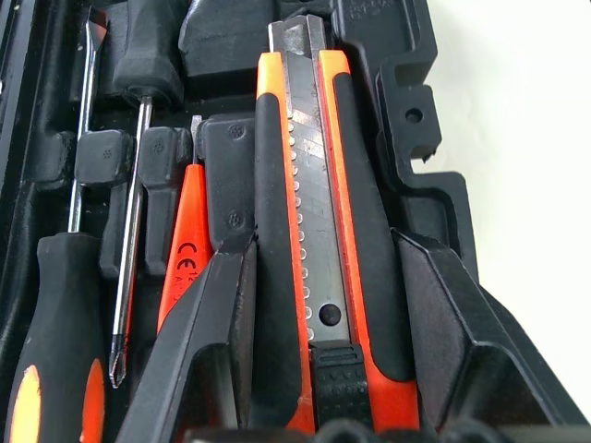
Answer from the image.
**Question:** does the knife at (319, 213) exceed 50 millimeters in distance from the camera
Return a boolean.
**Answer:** True

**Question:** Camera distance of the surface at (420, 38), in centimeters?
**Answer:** 10.7

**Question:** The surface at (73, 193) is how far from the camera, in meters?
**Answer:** 0.118

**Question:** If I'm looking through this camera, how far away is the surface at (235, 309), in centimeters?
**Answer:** 6.4

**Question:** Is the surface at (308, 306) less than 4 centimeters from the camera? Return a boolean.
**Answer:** False

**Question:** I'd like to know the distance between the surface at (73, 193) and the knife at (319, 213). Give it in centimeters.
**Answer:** 8.3

